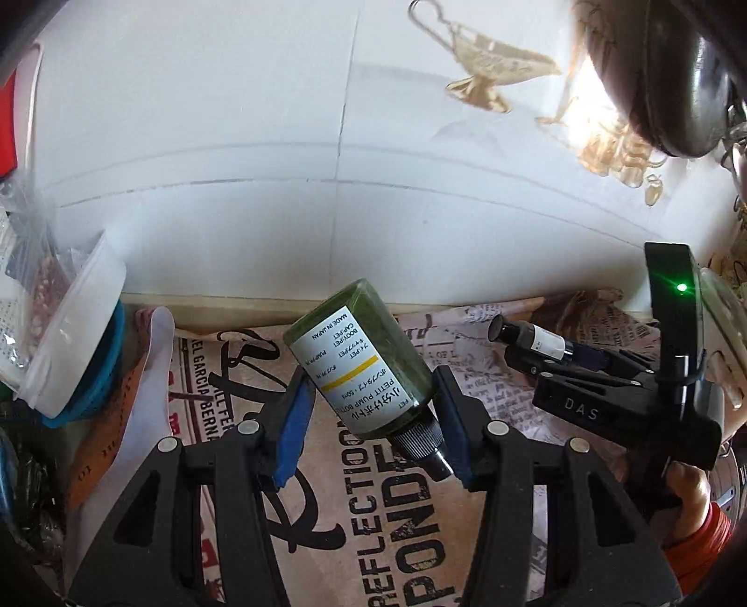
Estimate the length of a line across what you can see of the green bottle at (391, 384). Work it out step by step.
Physical size ≈ 3.4 cm
Opposite edges: (341, 420), (424, 362)
Apparent size = √((424 - 341)² + (420 - 362)²) = 101 px
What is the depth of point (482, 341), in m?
0.286
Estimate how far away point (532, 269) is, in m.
0.266
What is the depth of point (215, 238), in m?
0.208
